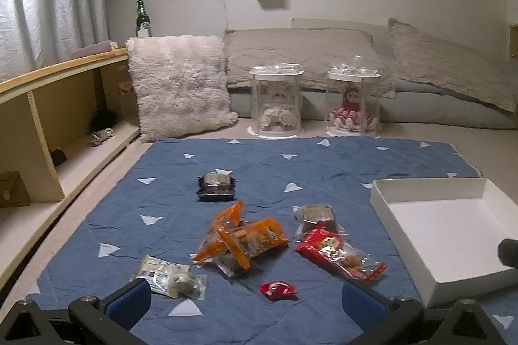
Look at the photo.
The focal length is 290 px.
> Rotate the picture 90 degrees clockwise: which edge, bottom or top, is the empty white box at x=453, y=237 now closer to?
bottom
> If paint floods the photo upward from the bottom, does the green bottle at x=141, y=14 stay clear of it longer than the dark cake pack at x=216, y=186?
yes
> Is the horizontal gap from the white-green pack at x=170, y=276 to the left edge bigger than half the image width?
no
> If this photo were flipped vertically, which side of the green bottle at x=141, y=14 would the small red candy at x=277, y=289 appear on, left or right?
right
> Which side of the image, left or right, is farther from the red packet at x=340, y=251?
left
